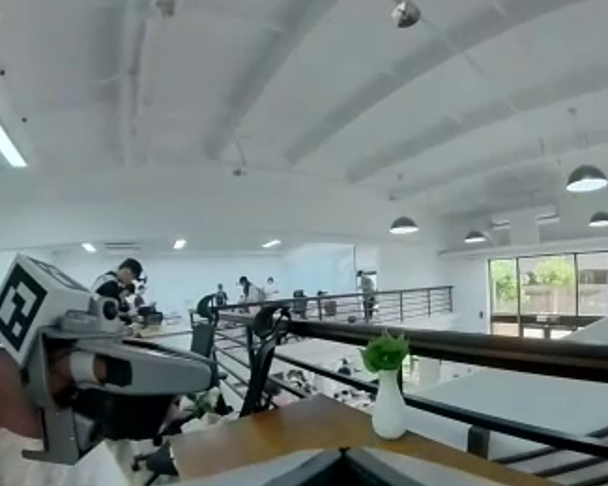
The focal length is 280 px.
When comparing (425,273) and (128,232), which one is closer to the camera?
(128,232)

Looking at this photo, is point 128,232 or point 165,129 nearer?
point 165,129

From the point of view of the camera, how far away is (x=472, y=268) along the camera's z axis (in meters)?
6.717

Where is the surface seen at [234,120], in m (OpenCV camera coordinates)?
(-1.030, -1.820, 4.229)

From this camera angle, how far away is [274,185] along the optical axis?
5821 mm

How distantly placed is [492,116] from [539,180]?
2.835 m

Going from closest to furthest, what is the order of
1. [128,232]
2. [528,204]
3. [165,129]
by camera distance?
[165,129] → [128,232] → [528,204]

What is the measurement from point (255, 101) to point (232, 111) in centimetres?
63.3

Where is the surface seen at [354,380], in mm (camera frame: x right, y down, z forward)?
(201, 563, 1058)

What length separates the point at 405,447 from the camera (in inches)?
23.24

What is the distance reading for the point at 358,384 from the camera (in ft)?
3.375

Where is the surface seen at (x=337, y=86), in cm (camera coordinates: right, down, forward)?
(41.0, -218.5, 386.1)

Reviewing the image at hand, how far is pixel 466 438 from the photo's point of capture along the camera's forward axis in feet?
5.654

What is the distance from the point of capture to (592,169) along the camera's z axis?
248.6 cm

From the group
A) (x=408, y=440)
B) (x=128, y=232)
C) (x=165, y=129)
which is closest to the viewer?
(x=408, y=440)

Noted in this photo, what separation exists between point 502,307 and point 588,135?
172.04 inches

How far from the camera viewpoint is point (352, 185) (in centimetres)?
636.0

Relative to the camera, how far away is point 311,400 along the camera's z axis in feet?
3.330

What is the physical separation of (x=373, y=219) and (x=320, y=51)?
383.8 centimetres

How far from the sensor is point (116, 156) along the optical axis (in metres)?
4.493

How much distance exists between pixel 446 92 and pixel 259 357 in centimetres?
425.7

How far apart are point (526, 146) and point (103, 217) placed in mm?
7751

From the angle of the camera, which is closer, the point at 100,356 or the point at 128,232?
the point at 100,356
